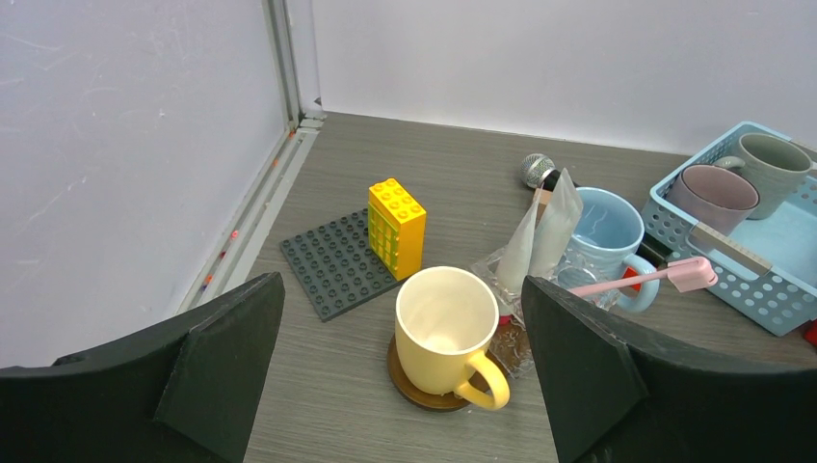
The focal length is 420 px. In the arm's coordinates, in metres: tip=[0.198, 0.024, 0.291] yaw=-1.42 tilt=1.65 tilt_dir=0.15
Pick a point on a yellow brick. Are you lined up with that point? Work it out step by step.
Yellow brick: at (395, 209)
Where the gripper would land if it went straight down: below the picture
Offset right in the picture ≈ 0.000 m
Offset up in the picture ≈ 0.227 m
Picture right, in the arm's axes = (cos(yaw), sin(yaw)) = (cos(-1.42), sin(-1.42)) = (0.150, -0.989)
Picture up, in the arm's axes = (-sin(yaw), cos(yaw)) = (0.989, 0.150)
Move = offset right × picture right + offset up × picture up = 0.000 × (0.150, -0.989) + 0.227 × (0.989, 0.150) = (0.225, 0.034) m
Goal = tip + move = (0.198, 0.024) + (0.225, 0.034) = (0.423, 0.058) m
Length of the move = √(0.225² + 0.034²) = 0.228 m
Lined up (within 0.02 m)? 0.228 ≥ 0.02, so no
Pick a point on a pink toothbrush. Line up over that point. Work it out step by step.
Pink toothbrush: at (690, 274)
Where the gripper would land if it went straight down: below the picture
Offset right in the picture ≈ 0.217 m
Offset up in the picture ≈ 0.099 m
Picture right, in the arm's axes = (cos(yaw), sin(yaw)) = (cos(-1.42), sin(-1.42)) = (0.150, -0.989)
Picture up, in the arm's axes = (-sin(yaw), cos(yaw)) = (0.989, 0.150)
Move = offset right × picture right + offset up × picture up = 0.217 × (0.150, -0.989) + 0.099 × (0.989, 0.150) = (0.130, -0.200) m
Goal = tip + move = (0.198, 0.024) + (0.130, -0.200) = (0.328, -0.176) m
Length of the move = √(0.130² + (-0.200)²) = 0.239 m
Lined up before the move (within 0.02 m)? 0.239 ≥ 0.02, so no
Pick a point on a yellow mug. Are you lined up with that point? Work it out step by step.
Yellow mug: at (446, 322)
Where the gripper would land if it went straight down: below the picture
Offset right in the picture ≈ 0.051 m
Offset up in the picture ≈ 0.124 m
Picture right, in the arm's axes = (cos(yaw), sin(yaw)) = (cos(-1.42), sin(-1.42)) = (0.150, -0.989)
Picture up, in the arm's axes = (-sin(yaw), cos(yaw)) = (0.989, 0.150)
Move = offset right × picture right + offset up × picture up = 0.051 × (0.150, -0.989) + 0.124 × (0.989, 0.150) = (0.130, -0.032) m
Goal = tip + move = (0.198, 0.024) + (0.130, -0.032) = (0.328, -0.008) m
Length of the move = √(0.130² + (-0.032)²) = 0.134 m
Lined up (within 0.02 m)? 0.134 ≥ 0.02, so no
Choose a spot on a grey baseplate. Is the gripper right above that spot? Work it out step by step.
Grey baseplate: at (341, 272)
Where the gripper would land if it went straight down: below the picture
Offset right in the picture ≈ -0.062 m
Offset up in the picture ≈ 0.221 m
Picture right, in the arm's axes = (cos(yaw), sin(yaw)) = (cos(-1.42), sin(-1.42)) = (0.150, -0.989)
Picture up, in the arm's axes = (-sin(yaw), cos(yaw)) = (0.989, 0.150)
Move = offset right × picture right + offset up × picture up = -0.062 × (0.150, -0.989) + 0.221 × (0.989, 0.150) = (0.209, 0.094) m
Goal = tip + move = (0.198, 0.024) + (0.209, 0.094) = (0.407, 0.118) m
Length of the move = √(0.209² + 0.094²) = 0.229 m
Lined up (within 0.02 m)? 0.229 ≥ 0.02, so no
